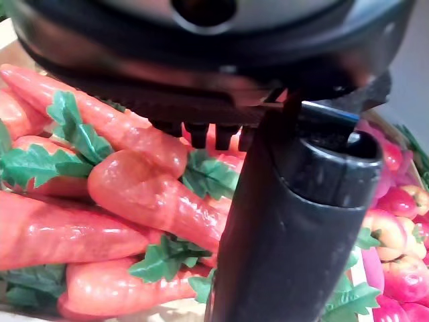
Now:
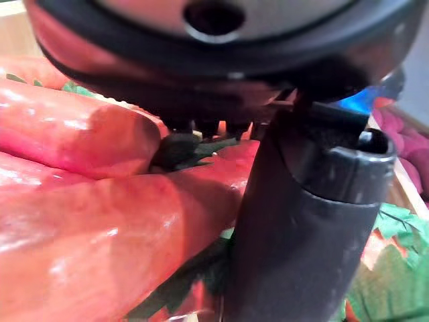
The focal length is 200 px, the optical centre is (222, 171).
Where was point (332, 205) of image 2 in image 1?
moved
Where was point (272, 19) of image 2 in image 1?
moved
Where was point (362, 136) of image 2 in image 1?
on the gripper
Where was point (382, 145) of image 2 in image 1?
on the gripper
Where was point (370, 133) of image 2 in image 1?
on the gripper
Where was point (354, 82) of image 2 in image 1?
on the gripper
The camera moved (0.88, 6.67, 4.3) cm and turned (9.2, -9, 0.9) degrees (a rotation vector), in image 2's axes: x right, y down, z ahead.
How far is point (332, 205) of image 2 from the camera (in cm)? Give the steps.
Match in image 1: it moved, so can't triangulate
Estimated depth ~ 4.5 cm
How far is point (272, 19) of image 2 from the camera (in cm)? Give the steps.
Match in image 1: it moved, so can't triangulate
Estimated depth ~ 3.7 cm
